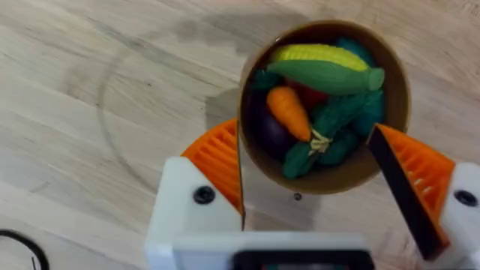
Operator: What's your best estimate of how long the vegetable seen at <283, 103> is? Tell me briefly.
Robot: The true length of the vegetable seen at <283, 103>, not its pixel size, is 0.051 m.
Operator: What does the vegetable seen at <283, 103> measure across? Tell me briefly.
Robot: The estimated width of the vegetable seen at <283, 103> is 0.023 m.
